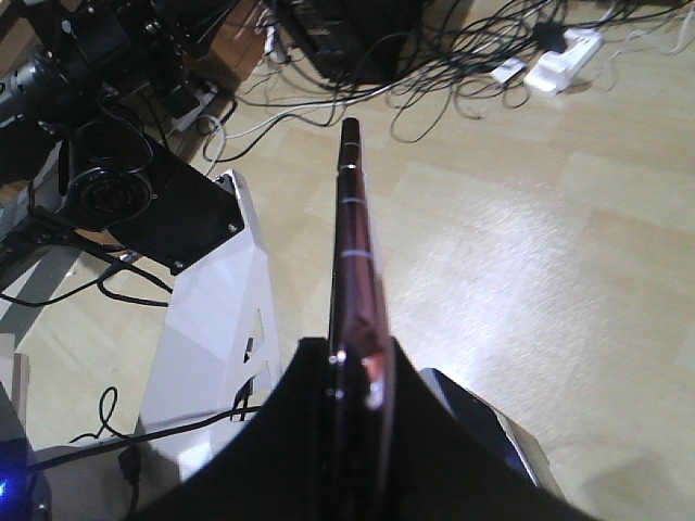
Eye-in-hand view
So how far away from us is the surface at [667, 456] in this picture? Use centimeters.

93

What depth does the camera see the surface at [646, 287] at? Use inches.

42

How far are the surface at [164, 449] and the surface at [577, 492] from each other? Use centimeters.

65

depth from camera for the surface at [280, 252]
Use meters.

1.49

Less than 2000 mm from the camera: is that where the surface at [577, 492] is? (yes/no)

yes

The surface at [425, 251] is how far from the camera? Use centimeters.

121

